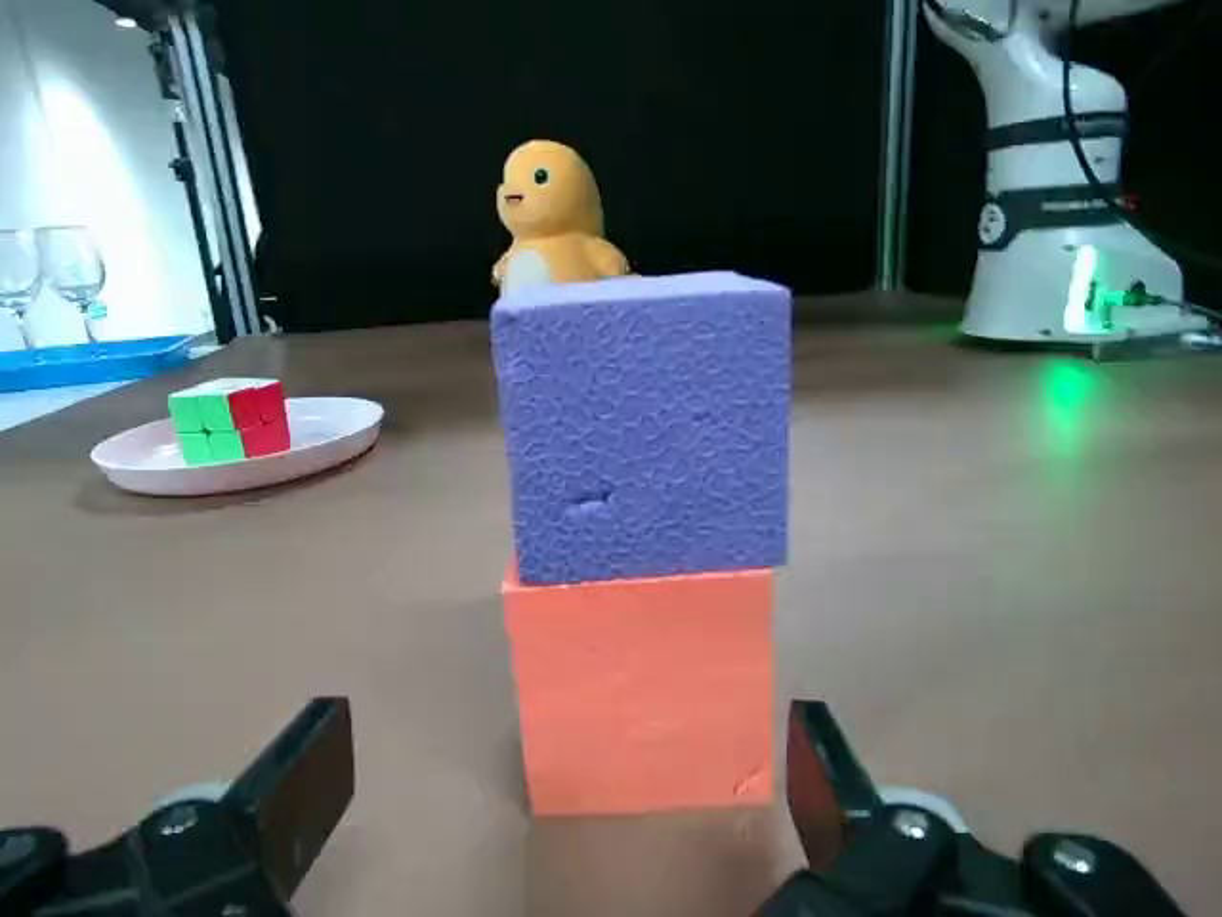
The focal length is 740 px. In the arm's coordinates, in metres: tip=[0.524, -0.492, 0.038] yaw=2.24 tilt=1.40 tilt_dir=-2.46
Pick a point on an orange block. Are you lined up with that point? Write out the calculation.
Orange block: pixel (640, 688)
Spot straight below the gripper: (592, 862)
Offset right in the image ≈ 0.014 m
Offset up in the image ≈ 0.014 m
Image right, in the arm's axes = (cos(yaw), sin(yaw)) = (cos(2.24), sin(2.24)) = (-0.620, 0.784)
Image up, in the arm's axes = (-sin(yaw), cos(yaw)) = (-0.784, -0.620)
Move = offset right · image right + offset up · image up = 0.014 · (-0.620, 0.784) + 0.014 · (-0.784, -0.620) = (-0.020, 0.002) m
Goal = tip + move = (0.524, -0.492) + (-0.020, 0.002) = (0.504, -0.490) m
Distance to move = √((-0.020)² + 0.002²) = 0.02010 m
Lined up (within 0.02 m)? 0.02010 ≥ 0.02, so no
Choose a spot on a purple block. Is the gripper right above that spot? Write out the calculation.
Purple block: pixel (642, 425)
Spot straight below the gripper: (592, 862)
Offset right in the image ≈ 0.018 m
Offset up in the image ≈ 0.014 m
Image right, in the arm's axes = (cos(yaw), sin(yaw)) = (cos(2.24), sin(2.24)) = (-0.620, 0.784)
Image up, in the arm's axes = (-sin(yaw), cos(yaw)) = (-0.784, -0.620)
Move = offset right · image right + offset up · image up = 0.018 · (-0.620, 0.784) + 0.014 · (-0.784, -0.620) = (-0.022, 0.005) m
Goal = tip + move = (0.524, -0.492) + (-0.022, 0.005) = (0.502, -0.487) m
Distance to move = √((-0.022)² + 0.005²) = 0.023 m
Lined up (within 0.02 m)? 0.023 ≥ 0.02, so no
